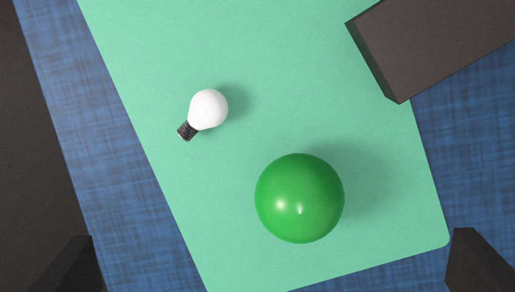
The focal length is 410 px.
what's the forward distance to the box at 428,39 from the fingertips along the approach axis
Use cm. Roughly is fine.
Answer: Approximately 18 cm
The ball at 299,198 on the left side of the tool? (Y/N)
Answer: N
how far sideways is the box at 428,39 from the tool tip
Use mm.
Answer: Right: 107 mm
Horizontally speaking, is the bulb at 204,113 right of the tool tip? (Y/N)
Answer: N
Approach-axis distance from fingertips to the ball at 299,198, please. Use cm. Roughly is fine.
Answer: Approximately 15 cm
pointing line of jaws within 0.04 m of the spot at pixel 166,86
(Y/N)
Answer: N
